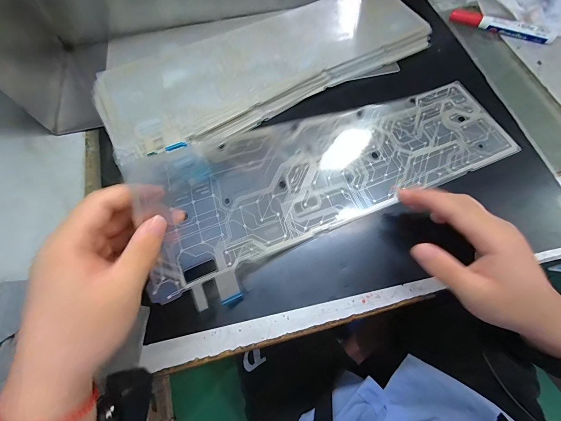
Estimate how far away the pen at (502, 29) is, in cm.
41.4
